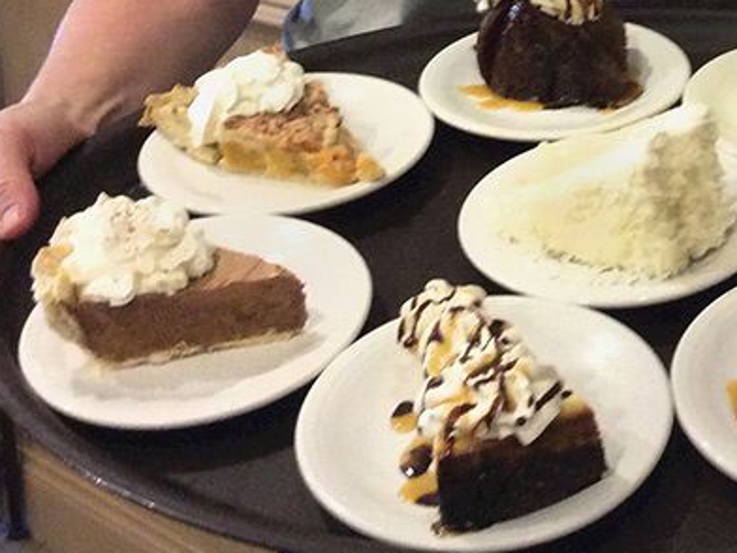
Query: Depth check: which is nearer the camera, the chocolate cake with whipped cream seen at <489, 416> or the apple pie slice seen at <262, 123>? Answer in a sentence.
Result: That would be the chocolate cake with whipped cream.
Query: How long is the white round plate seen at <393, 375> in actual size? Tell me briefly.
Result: 6.9in, roughly.
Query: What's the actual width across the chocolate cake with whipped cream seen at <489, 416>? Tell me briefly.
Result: About 3.2in, judging by the image.
